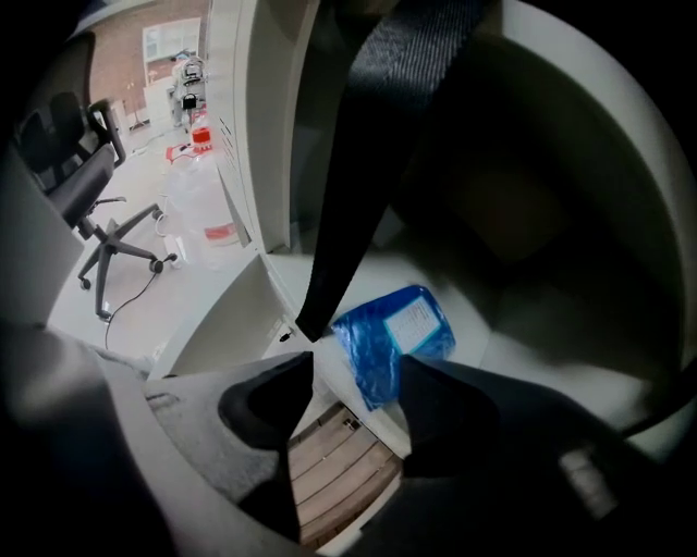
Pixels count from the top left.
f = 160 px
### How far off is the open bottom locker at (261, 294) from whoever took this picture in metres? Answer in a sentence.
I'd estimate 0.256 metres.

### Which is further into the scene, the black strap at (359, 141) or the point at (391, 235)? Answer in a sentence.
The point at (391, 235) is deeper.

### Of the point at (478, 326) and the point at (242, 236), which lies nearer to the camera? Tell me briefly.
The point at (478, 326), I think.

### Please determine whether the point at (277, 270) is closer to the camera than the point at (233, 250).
Yes.

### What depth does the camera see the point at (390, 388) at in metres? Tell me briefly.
Maybe 0.121 metres.

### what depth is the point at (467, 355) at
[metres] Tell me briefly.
Estimated at 0.170 metres.

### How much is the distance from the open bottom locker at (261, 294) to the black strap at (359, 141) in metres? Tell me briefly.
approx 0.271 metres

